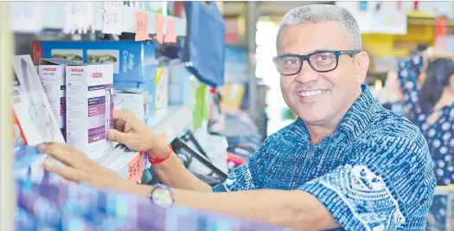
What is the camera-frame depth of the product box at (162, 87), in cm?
308.6
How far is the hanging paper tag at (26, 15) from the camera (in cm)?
114.7
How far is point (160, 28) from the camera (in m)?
2.60
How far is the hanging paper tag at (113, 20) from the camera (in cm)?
170.4
